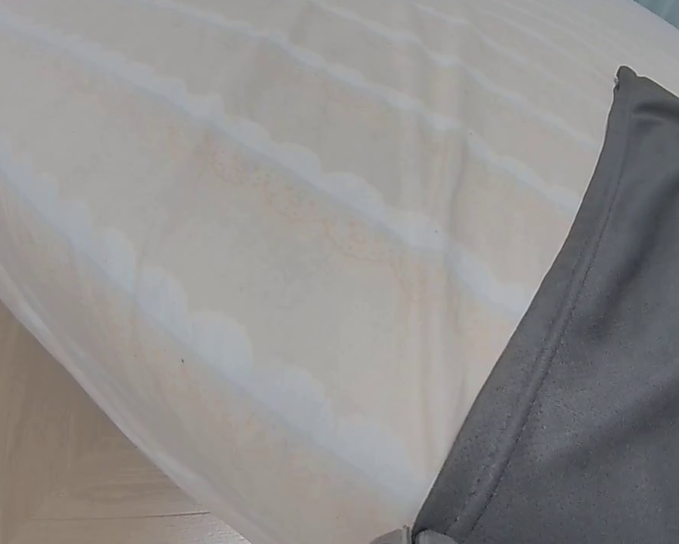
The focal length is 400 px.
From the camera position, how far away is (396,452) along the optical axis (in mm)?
104

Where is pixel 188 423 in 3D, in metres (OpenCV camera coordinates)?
(-0.053, 0.050, 0.128)

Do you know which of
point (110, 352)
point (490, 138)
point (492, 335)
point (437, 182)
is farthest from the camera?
point (490, 138)

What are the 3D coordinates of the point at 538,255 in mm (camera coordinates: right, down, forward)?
(80, -9, 150)

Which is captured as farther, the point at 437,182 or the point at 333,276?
the point at 437,182

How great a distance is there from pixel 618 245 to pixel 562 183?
50mm

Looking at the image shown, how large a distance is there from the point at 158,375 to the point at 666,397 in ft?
0.58

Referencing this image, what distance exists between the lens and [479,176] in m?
0.17

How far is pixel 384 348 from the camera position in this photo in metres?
0.12

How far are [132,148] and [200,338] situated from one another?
97 mm

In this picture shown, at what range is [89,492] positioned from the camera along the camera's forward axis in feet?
1.44

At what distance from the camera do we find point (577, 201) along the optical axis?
0.18 meters

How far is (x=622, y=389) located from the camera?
107mm

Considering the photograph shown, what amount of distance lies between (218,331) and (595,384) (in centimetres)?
12.3

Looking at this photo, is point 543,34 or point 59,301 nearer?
point 59,301

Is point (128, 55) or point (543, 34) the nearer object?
point (128, 55)

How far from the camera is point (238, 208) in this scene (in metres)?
0.15

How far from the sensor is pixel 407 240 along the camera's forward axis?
146mm

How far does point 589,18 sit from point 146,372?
2.123 ft

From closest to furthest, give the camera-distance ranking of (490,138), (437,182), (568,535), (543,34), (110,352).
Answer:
(568,535)
(110,352)
(437,182)
(490,138)
(543,34)

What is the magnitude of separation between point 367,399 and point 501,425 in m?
0.04

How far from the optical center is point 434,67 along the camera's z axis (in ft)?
0.78

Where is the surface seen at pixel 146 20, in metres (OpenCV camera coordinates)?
(-0.134, -0.170, 0.245)
